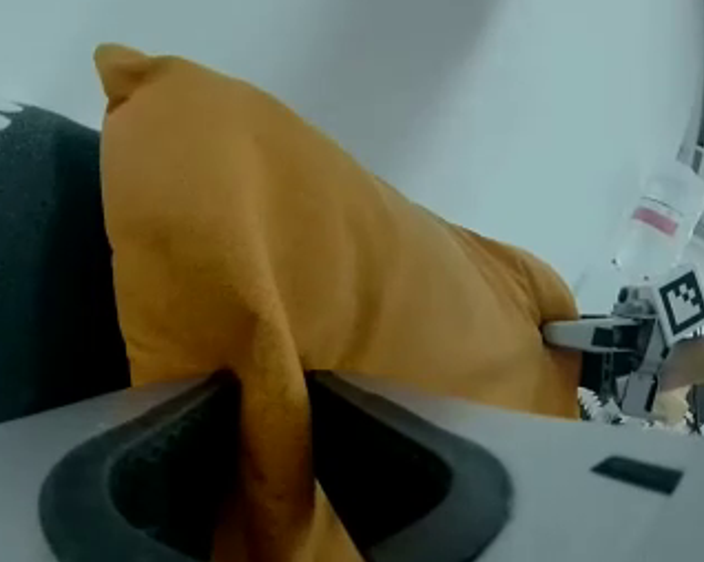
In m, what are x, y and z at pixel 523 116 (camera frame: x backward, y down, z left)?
(-0.498, -0.253, -0.293)

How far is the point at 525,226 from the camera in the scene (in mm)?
709

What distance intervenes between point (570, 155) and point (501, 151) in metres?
0.302

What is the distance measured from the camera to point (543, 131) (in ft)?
1.839

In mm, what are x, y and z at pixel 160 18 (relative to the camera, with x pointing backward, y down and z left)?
(-172, -194, 136)

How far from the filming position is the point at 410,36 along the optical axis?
30.2cm

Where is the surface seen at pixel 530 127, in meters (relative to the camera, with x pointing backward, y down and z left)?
(-0.527, -0.247, -0.318)

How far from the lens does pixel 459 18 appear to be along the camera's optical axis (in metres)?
0.323

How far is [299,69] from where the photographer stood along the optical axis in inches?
10.22

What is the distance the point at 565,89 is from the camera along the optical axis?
0.538 m

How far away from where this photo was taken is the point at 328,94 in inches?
11.43

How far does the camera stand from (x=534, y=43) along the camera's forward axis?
0.422 m

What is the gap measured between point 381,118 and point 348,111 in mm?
46

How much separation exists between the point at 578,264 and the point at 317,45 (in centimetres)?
118.0

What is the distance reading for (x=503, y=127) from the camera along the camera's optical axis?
0.481m

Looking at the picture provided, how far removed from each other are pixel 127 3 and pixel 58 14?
5.3 centimetres
